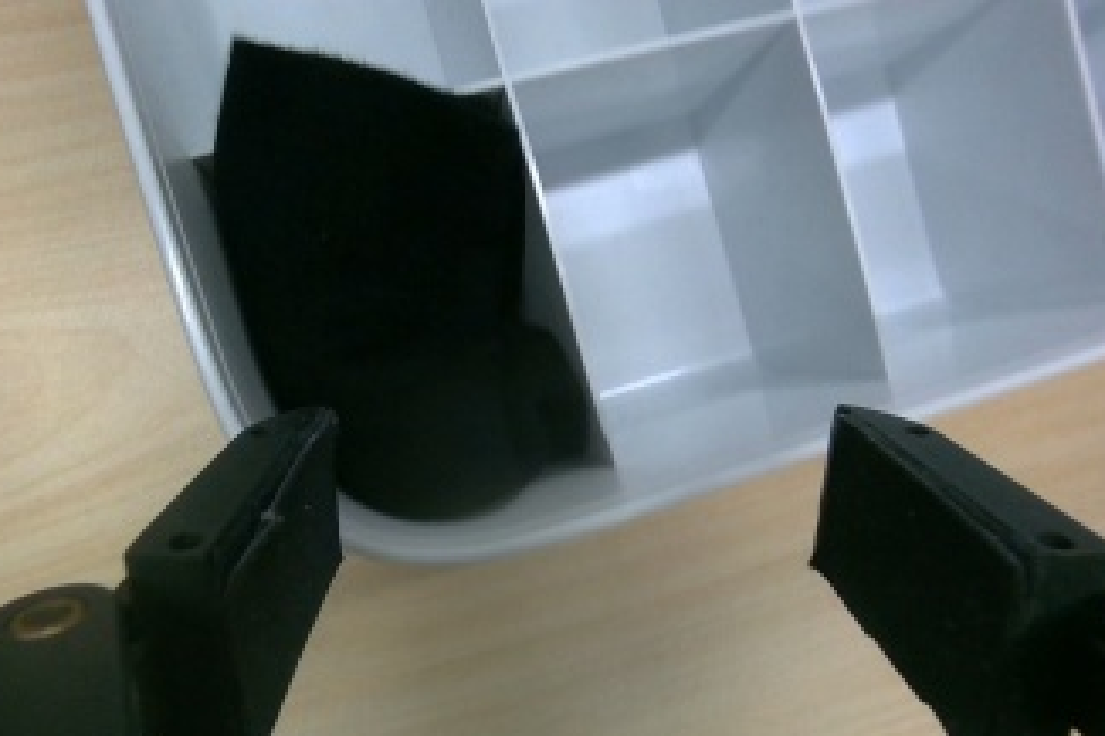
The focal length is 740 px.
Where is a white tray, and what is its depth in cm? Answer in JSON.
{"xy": [876, 211], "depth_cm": 20.7}
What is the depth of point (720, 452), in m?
0.13
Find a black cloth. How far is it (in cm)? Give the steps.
Pixel: (367, 164)
Opposite edges: (339, 62), (452, 513)
Size in the image = sqrt((452 - 339)^2 + (513 - 62)^2) = 465 px
Real size: about 8.2 cm
Depth = focal length * real size / size in the image = 740 * 8.2 / 465 = 13.0 cm
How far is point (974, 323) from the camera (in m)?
0.18
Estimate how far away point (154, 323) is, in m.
0.18
